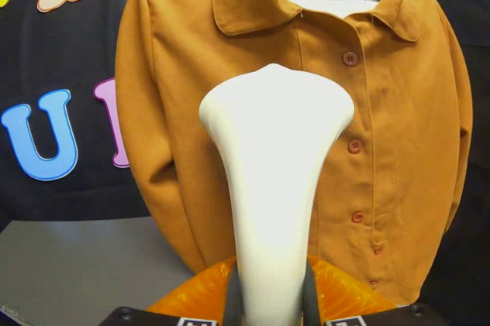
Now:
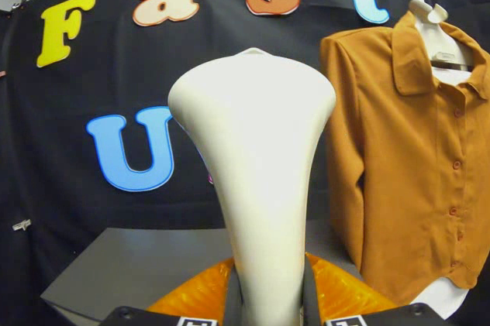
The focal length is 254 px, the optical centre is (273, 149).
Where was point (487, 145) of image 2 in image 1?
[417, 114]
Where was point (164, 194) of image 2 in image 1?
[72, 181]
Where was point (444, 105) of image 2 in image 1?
[318, 47]
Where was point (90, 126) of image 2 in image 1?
[3, 118]
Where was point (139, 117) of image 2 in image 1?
[41, 103]
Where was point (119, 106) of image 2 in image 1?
[24, 95]
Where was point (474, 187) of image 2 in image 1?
[396, 180]
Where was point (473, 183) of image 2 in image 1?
[392, 175]
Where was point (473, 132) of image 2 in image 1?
[387, 90]
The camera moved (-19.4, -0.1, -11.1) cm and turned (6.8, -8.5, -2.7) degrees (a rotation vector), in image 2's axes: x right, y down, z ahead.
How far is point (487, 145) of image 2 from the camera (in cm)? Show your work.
Match in image 1: (417, 114)
Lens distortion: too large to triangulate
Depth ~ 34.6 cm
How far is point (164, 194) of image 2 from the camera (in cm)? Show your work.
Match in image 1: (72, 181)
Lens distortion: too large to triangulate
Depth ~ 83.5 cm
